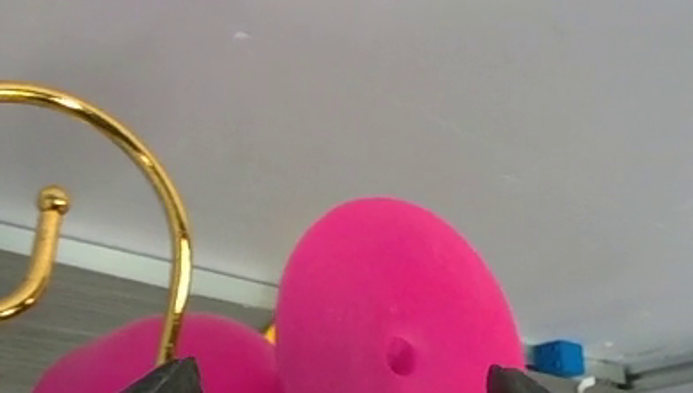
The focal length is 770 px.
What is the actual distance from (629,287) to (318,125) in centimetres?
36.7

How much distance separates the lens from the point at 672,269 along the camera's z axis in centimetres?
60.2

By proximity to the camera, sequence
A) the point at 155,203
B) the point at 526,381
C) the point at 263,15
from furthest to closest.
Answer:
1. the point at 155,203
2. the point at 263,15
3. the point at 526,381

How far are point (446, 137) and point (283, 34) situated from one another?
11.9 centimetres

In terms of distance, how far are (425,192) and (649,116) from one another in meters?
0.135

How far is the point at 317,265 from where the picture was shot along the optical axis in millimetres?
169

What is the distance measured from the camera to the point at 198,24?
32.9 centimetres

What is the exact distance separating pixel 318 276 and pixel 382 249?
0.019m

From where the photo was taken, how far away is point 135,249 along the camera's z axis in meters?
0.522

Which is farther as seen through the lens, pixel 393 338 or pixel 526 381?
pixel 393 338

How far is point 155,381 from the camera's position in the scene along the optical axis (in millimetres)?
124

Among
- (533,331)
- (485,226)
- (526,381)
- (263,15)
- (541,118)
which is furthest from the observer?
(533,331)

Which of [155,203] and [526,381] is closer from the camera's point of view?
[526,381]

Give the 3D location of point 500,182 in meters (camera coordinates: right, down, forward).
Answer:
(0.092, -0.008, 0.462)

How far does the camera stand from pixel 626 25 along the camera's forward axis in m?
0.339

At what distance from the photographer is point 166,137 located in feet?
1.334

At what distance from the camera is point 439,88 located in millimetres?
374

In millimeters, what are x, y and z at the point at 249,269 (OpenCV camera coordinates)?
(-72, 55, 568)

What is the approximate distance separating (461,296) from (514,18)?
182 mm

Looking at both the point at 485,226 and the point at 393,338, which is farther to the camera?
the point at 485,226

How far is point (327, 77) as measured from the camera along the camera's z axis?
0.365m

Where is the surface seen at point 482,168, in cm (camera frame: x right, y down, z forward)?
(7.8, -1.5, 44.6)

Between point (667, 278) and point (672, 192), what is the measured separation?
17.0 cm
